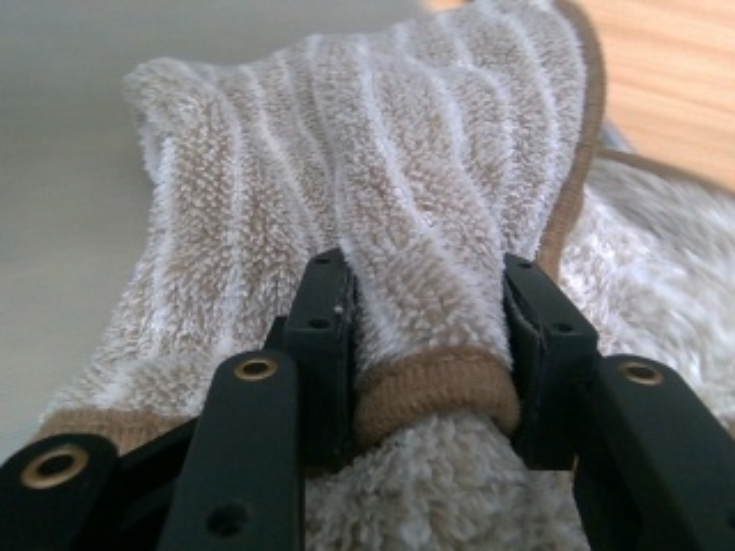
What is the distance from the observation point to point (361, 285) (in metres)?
0.094

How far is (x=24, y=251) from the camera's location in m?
0.132

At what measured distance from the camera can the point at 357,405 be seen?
80 millimetres

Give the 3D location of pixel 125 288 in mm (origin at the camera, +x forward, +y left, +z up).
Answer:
(115, 56, -3)

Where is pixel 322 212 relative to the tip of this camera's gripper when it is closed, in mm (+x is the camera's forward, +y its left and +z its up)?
(12, 22, 22)

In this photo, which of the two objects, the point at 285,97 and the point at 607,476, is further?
the point at 285,97

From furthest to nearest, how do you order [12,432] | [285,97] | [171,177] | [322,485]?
[285,97], [171,177], [12,432], [322,485]

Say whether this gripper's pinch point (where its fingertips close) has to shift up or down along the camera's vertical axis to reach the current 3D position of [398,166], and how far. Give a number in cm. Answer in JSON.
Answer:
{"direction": "up", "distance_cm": 3.2}

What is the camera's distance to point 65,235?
13.6 cm

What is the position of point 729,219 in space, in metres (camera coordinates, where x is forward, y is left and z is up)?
(0.145, -0.107, 0.017)

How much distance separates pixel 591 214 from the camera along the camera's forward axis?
14.3cm

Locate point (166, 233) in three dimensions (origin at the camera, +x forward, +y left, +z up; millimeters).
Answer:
(120, 48, 10)

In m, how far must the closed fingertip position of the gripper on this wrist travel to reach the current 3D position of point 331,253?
0.023

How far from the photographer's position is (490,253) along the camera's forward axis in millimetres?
99

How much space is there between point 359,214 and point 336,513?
0.193 feet

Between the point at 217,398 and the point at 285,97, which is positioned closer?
the point at 217,398

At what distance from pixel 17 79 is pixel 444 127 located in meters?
0.149

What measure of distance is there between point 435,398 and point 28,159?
0.146 metres

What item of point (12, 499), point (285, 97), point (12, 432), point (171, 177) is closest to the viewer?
point (12, 499)

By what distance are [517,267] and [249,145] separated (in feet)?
0.279

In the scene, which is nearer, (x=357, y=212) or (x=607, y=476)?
(x=607, y=476)

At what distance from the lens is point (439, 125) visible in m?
0.134

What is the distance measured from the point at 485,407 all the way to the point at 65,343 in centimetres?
9.8

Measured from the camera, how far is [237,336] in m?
0.101

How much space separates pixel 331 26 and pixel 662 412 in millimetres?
194

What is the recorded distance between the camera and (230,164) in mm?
135

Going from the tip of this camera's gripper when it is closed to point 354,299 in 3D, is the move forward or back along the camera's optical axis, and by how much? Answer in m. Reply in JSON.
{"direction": "back", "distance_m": 0.019}
